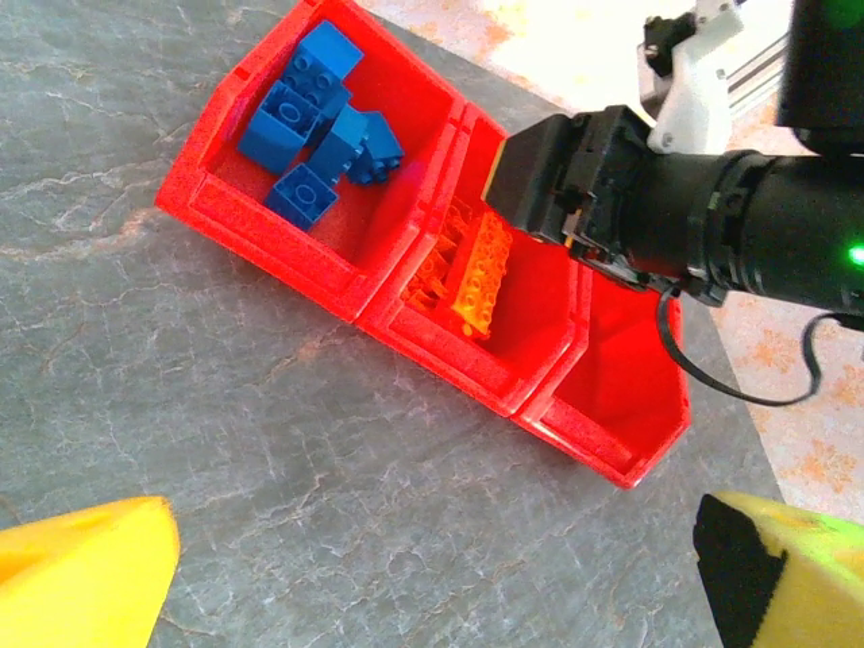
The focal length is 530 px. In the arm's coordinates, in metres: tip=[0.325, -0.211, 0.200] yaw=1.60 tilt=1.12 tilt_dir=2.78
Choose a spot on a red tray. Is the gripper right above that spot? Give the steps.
Red tray: pixel (354, 286)
Spot straight below the gripper: (165, 586)
Error right in the image ~ 0.053 m
Error up in the image ~ 0.149 m
Image right, in the arm's axes = (cos(yaw), sin(yaw)) = (cos(1.60), sin(1.60)) = (-0.029, 1.000)
Image up, in the arm's axes = (-sin(yaw), cos(yaw)) = (-1.000, -0.029)
Move = error right * image right + error up * image up = 0.053 * (-0.029, 1.000) + 0.149 * (-1.000, -0.029) = (-0.151, 0.049) m
Goal = tip + move = (0.325, -0.211) + (-0.151, 0.049) = (0.174, -0.162) m
Length of the move = sqrt((-0.151)**2 + 0.049**2) = 0.159 m
Lined up (within 0.02 m)? 0.159 >= 0.02, so no
